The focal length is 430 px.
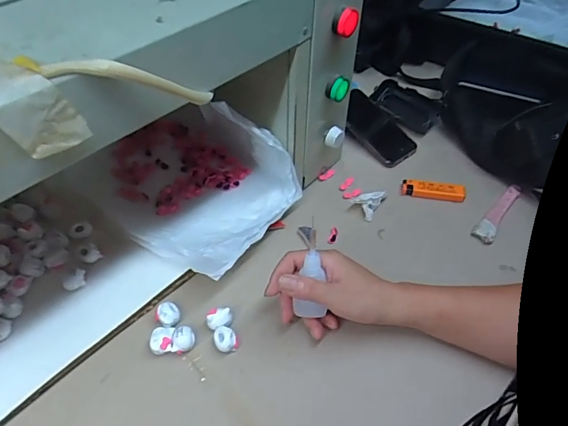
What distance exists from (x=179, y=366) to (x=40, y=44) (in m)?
0.308

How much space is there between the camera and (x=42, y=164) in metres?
0.283

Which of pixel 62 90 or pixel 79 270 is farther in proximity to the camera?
pixel 79 270

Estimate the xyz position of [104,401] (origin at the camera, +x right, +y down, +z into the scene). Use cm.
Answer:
(-17.2, 18.0, 41.5)

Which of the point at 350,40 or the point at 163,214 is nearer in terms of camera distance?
the point at 350,40

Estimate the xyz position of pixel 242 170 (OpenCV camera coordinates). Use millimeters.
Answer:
(-56, -57, 584)

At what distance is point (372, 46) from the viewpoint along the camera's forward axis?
0.760 metres

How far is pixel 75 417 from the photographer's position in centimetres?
40.1

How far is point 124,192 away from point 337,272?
0.306m

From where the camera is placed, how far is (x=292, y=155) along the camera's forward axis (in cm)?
52.3

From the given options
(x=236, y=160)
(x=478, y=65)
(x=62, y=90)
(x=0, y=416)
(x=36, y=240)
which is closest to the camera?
(x=62, y=90)

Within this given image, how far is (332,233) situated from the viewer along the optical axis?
53.9 cm

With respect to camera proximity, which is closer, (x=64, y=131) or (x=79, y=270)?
(x=64, y=131)

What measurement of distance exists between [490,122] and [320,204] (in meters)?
0.297

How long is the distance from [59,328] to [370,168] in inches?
17.15

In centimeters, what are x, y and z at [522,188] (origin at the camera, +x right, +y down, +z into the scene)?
(32.6, -3.4, 59.4)

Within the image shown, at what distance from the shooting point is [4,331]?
42.9 cm

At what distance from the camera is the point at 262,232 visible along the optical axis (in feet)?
1.639

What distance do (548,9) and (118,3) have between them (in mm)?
885

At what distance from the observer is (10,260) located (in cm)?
47.2

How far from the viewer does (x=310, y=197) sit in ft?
1.924

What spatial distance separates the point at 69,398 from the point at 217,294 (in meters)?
0.170

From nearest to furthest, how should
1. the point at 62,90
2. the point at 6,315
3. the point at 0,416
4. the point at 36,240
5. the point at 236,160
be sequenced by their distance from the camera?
the point at 62,90
the point at 0,416
the point at 6,315
the point at 36,240
the point at 236,160
